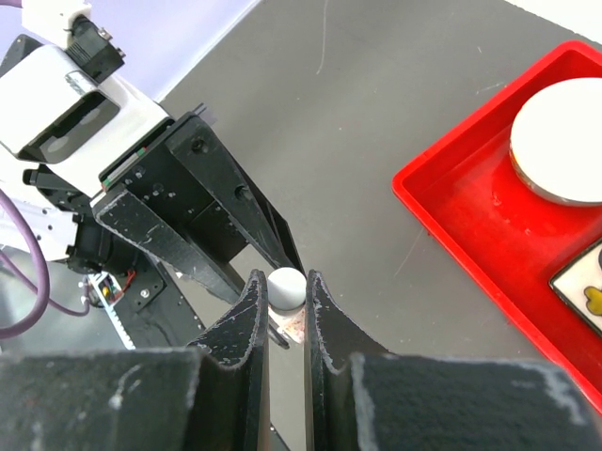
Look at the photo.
Please tell me the depth of the point at x=159, y=68 as seen from the camera. (in inches) Tell me briefly.
Answer:
Depth: 30.6 in.
Give the 3D distance separating the point at x=182, y=271 and the point at x=412, y=229. (in inches) Tell me briefly.
Answer:
About 15.6 in apart.
How far does the point at x=104, y=214 sit from the point at x=502, y=403 in inches? Tell me briefly.
Answer:
Around 7.1 in.
Need the farther of the point at x=198, y=309 and the point at x=502, y=403 from the camera. Tell me briefly.
Answer:
The point at x=198, y=309, by depth.
